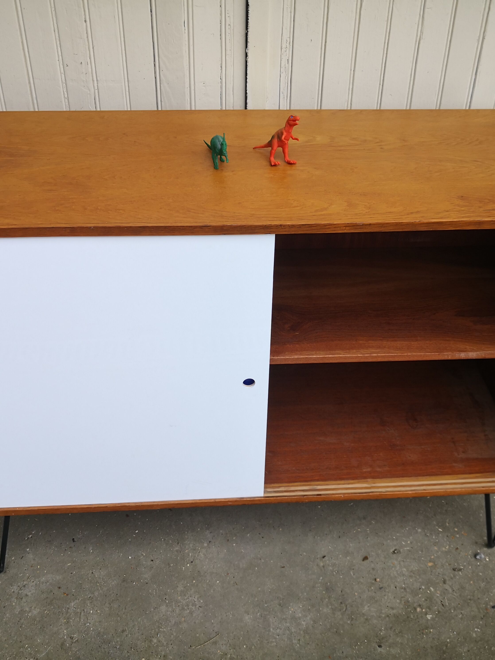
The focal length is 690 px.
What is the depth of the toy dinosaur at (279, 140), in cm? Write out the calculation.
Edges: (291, 115), (291, 164)
Physical size ≈ 8.1 cm
Size in pixels = 164 - 115 = 49 px
Distance = focal length * physical size / size in pixels = 690 * 8.1 / 49 = 114.1 cm
